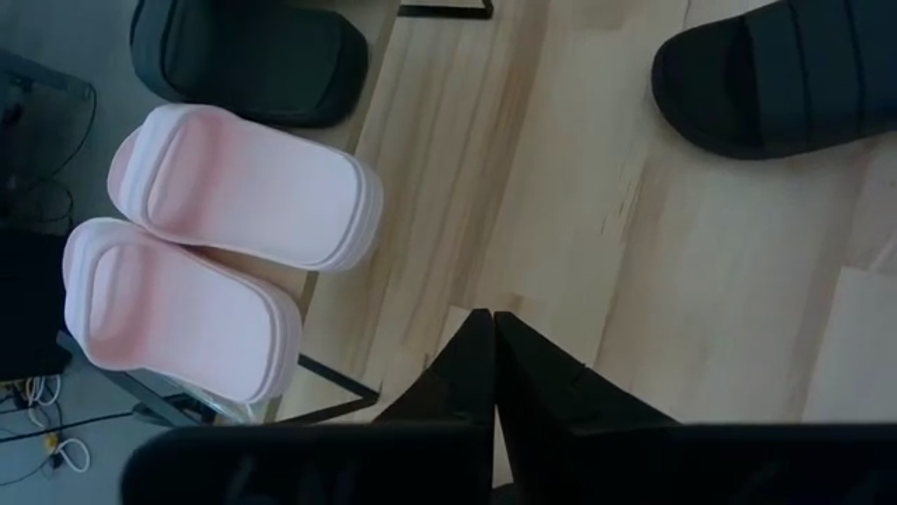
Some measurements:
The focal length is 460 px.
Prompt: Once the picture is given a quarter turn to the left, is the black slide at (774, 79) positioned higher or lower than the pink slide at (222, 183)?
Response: Higher.

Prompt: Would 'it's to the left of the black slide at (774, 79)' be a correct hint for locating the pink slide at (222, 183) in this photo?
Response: Yes.

